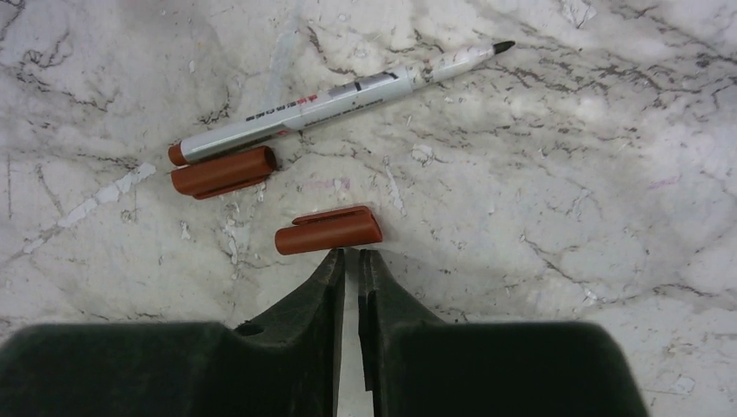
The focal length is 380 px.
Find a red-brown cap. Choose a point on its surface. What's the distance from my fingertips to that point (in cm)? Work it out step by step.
Where the fingertips would meet: at (353, 257), depth ≈ 14.9 cm
Red-brown cap: at (222, 172), depth ≈ 14.6 cm
Forward = object depth − fingertip depth = 14.6 − 14.9 = -0.3 cm
Right of the fingertips ≈ -5.1 cm
Down from the fingertips ≈ -3.3 cm
Straight-line distance = √(forward² + right² + down²) = √((-0.3)² + (-5.1)² + (-3.3)²) = 6.1 cm
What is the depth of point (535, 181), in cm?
13.5
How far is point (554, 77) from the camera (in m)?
0.128
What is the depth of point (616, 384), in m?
0.031
